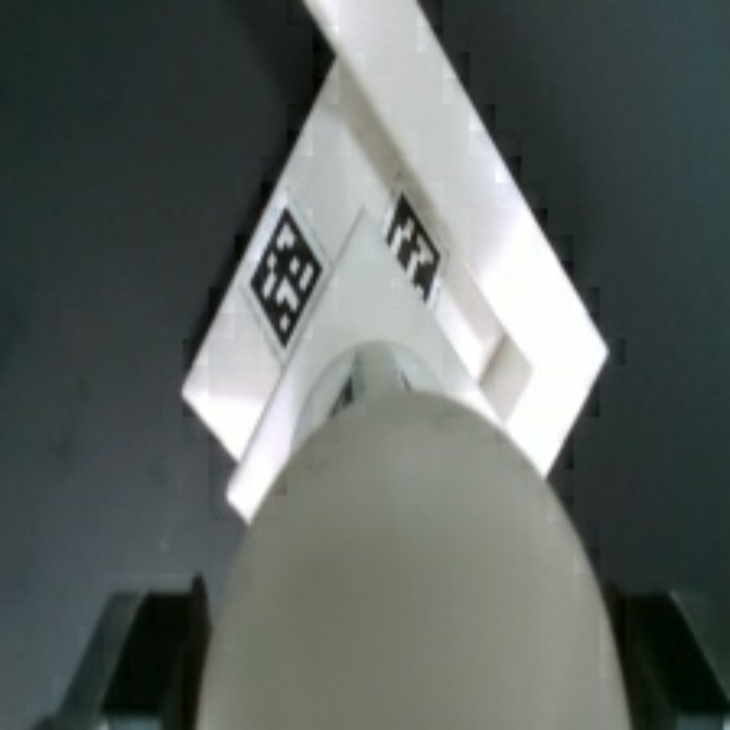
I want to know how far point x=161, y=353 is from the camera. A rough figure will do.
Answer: Estimated at 19 cm.
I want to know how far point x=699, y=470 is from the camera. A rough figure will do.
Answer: Estimated at 24 cm.
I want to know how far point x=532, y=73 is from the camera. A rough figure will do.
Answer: Estimated at 20 cm.
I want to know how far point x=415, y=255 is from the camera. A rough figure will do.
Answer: Estimated at 19 cm.
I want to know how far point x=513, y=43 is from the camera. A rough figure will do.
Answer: Estimated at 19 cm.
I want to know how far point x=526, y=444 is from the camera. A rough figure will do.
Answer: Estimated at 19 cm.
